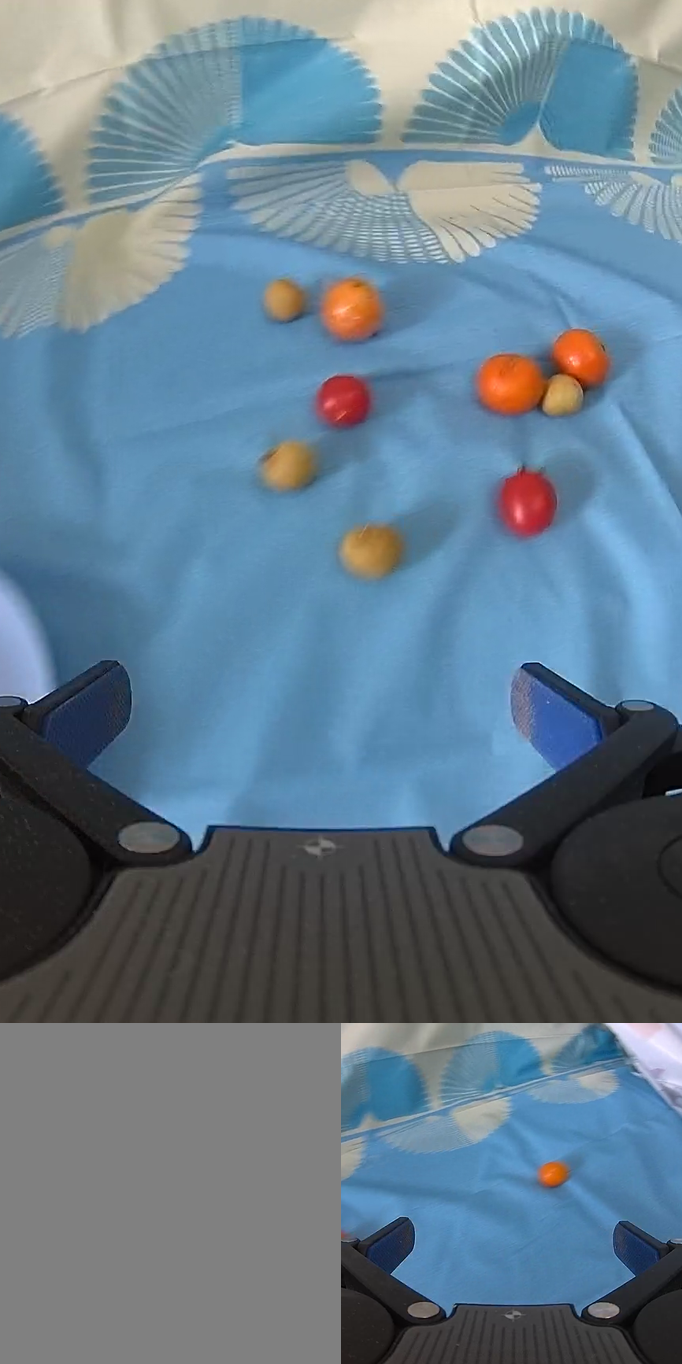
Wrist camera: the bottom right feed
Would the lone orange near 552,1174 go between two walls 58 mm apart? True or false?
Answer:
True.
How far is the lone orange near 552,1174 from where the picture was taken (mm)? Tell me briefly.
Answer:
410 mm, roughly.
